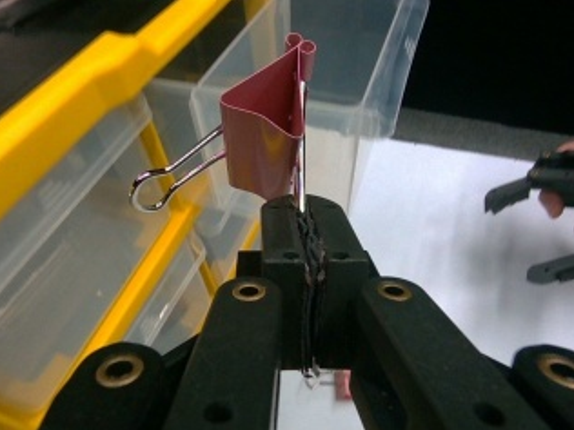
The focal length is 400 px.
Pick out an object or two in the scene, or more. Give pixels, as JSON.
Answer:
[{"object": "red binder clip", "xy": [267, 135]}]

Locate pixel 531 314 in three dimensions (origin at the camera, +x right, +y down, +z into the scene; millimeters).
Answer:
(238, 98, 399)

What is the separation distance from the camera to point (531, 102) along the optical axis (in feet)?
4.205

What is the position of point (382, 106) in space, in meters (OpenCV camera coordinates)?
(0.035, -0.040, 0.149)

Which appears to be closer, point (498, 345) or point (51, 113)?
point (51, 113)

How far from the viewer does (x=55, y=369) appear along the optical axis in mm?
156

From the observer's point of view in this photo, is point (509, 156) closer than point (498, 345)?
No

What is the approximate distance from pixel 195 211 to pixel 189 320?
0.083m

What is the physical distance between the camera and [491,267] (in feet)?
1.424

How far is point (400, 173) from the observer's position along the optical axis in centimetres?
53.1

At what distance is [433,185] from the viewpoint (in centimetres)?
51.4

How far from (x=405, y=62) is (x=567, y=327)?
1.153 ft

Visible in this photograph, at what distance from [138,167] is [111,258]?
4.4 centimetres

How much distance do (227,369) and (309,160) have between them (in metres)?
0.121

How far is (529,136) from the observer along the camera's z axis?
4.522 ft

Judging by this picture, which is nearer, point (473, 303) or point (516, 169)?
point (473, 303)

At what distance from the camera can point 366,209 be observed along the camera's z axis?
0.495 meters

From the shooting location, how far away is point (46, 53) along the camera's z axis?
140mm
